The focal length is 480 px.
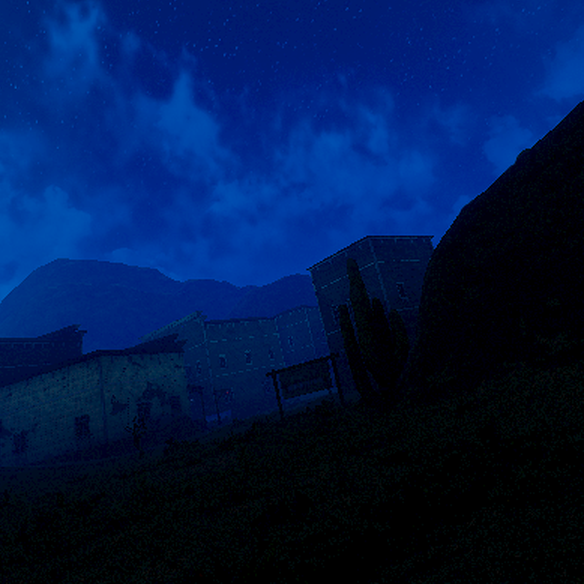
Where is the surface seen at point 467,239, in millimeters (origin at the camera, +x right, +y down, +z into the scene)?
(5435, -1612, 14303)

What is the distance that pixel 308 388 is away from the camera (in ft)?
71.2

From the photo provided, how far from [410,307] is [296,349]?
4411cm

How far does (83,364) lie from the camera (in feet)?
128

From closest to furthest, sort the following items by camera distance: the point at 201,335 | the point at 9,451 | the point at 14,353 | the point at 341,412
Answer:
the point at 341,412 → the point at 9,451 → the point at 14,353 → the point at 201,335

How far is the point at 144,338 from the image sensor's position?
224 feet

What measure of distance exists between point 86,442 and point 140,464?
20269 millimetres

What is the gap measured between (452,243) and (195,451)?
39.8ft

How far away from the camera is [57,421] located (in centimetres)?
3927

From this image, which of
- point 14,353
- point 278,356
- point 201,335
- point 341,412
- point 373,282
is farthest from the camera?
point 278,356

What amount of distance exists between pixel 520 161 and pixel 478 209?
2.39 metres

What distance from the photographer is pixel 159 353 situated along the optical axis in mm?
44494

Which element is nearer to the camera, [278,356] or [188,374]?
[188,374]

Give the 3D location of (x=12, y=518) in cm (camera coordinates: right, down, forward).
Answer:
(-614, 493, 1226)

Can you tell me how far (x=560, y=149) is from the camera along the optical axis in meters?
13.0

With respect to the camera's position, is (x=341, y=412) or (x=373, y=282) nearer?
(x=341, y=412)

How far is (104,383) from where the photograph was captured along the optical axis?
3822 centimetres

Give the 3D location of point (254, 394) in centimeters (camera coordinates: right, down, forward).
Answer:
(-432, 1221, 6250)

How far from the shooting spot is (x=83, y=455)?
38.1 metres

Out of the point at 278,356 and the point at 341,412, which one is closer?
the point at 341,412

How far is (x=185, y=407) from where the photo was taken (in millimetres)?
45876

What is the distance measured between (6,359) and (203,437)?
25101 millimetres

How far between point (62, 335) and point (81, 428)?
16068mm
